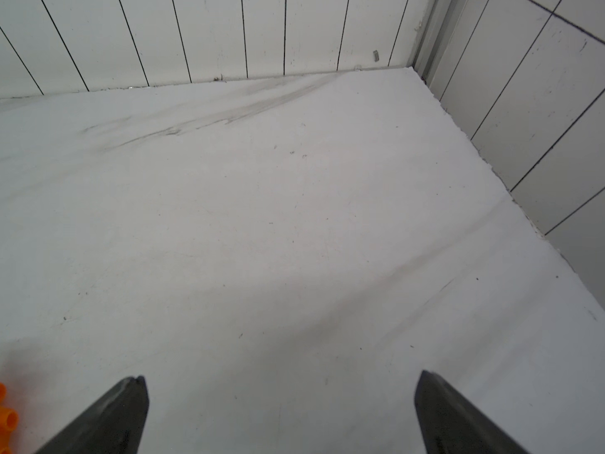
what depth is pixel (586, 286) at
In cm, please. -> 24.7 cm
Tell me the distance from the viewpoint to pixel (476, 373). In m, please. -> 0.177 m
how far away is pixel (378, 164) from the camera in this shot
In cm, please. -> 28.8 cm
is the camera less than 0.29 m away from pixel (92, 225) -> Yes
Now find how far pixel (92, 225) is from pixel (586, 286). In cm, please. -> 40.7 cm
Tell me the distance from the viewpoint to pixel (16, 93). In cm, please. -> 32.1 cm
